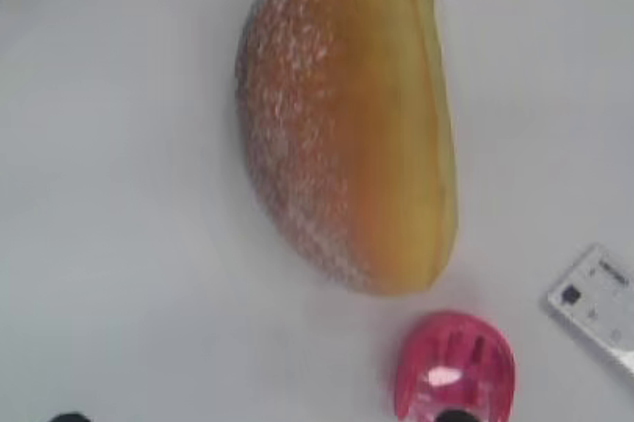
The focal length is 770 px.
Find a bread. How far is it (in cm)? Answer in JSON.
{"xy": [343, 110], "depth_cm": 20.9}
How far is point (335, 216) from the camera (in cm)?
21.7
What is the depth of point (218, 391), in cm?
27.5
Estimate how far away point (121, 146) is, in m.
0.273
